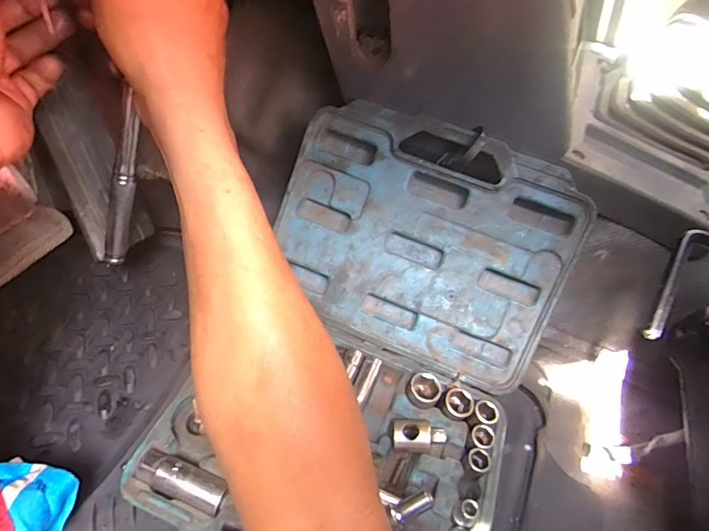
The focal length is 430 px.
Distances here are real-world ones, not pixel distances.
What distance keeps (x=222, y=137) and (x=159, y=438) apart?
218mm

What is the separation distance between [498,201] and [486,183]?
0.70 inches

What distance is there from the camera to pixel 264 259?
0.779 feet

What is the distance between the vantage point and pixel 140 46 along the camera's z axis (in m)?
0.219

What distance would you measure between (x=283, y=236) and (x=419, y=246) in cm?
12.2

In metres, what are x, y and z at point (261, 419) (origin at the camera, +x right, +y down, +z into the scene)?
(-0.048, 0.080, 0.225)

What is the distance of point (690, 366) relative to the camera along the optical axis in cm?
33.9

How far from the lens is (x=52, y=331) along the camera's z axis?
376 mm

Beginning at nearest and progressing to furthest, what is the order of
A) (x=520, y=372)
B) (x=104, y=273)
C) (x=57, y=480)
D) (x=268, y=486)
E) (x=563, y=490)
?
(x=268, y=486)
(x=57, y=480)
(x=563, y=490)
(x=520, y=372)
(x=104, y=273)

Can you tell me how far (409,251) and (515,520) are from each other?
22.3 cm

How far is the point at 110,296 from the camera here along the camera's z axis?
0.411m

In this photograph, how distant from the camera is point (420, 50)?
0.331 m

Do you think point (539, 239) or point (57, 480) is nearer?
point (57, 480)

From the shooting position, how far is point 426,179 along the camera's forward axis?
37.7cm

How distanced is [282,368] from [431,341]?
187mm

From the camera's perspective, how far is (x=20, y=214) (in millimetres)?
289

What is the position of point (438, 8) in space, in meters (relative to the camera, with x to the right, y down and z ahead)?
(0.060, -0.184, 0.310)

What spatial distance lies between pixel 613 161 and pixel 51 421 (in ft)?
1.656

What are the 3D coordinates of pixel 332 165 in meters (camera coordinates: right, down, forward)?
(-0.019, -0.087, 0.379)

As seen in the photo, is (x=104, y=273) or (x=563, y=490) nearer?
(x=563, y=490)

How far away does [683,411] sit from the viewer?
1.055 feet

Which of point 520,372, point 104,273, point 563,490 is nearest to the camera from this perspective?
point 563,490

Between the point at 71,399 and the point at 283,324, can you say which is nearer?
the point at 283,324
